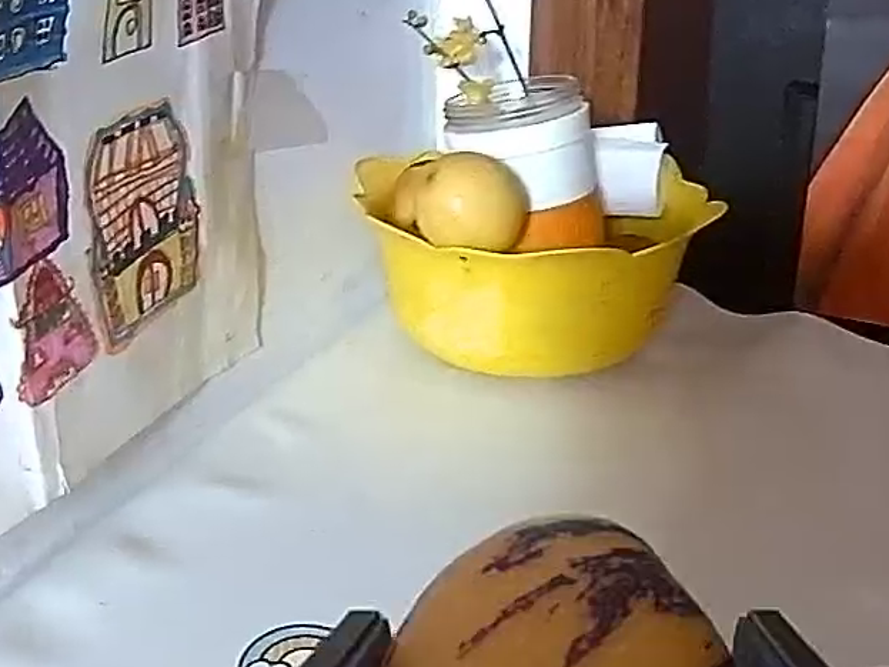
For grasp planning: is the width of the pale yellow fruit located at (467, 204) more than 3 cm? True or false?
true
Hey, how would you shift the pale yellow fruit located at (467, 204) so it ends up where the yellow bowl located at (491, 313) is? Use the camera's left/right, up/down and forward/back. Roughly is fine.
right by 1 cm; down by 5 cm; forward by 4 cm
